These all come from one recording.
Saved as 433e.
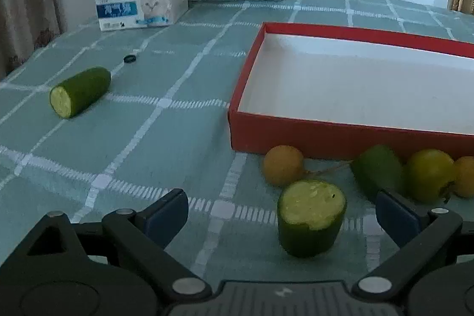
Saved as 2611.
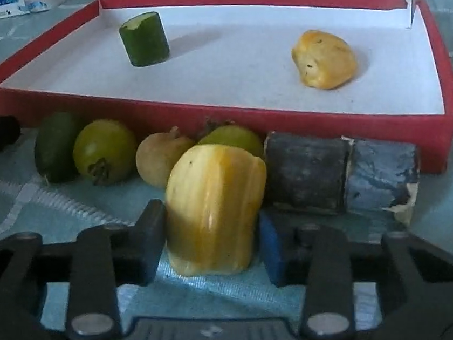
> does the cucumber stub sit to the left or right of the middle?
Left
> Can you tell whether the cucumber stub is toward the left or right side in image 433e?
Right
